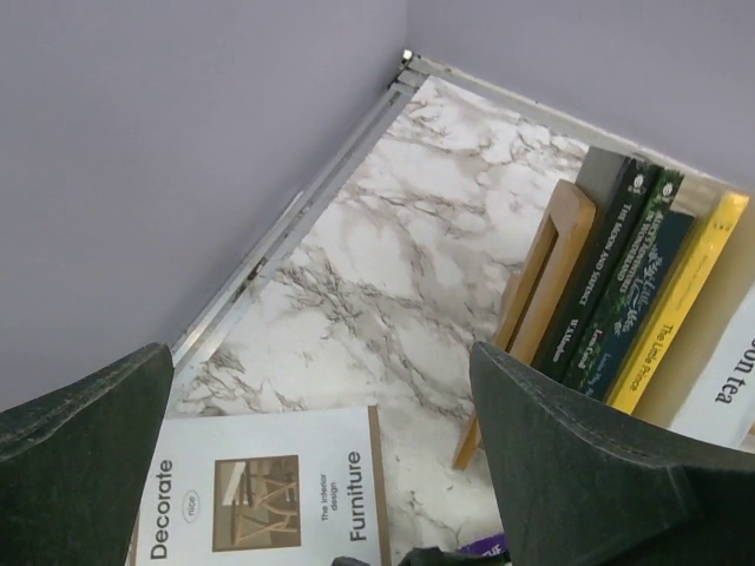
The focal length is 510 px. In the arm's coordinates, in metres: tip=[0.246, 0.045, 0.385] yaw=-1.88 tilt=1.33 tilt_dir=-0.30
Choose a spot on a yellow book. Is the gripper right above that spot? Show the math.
Yellow book: pixel (713, 230)
Going straight down, the gripper lands at: (337, 477)
Gap right in the picture ≈ 0.219 m
Gap up in the picture ≈ 0.109 m
Picture right, in the arm's axes = (cos(yaw), sin(yaw)) = (cos(-1.88), sin(-1.88)) = (-0.304, -0.953)
Picture up, in the arm's axes = (-sin(yaw), cos(yaw)) = (0.953, -0.304)
Move = gap right · picture right + gap up · picture up = 0.219 · (-0.304, -0.953) + 0.109 · (0.953, -0.304) = (0.037, -0.242) m
Goal = tip + move = (0.246, 0.045) + (0.037, -0.242) = (0.283, -0.197) m
Distance to move = √(0.037² + (-0.242)²) = 0.245 m
Lined up (within 0.02 m)? 0.245 ≥ 0.02, so no
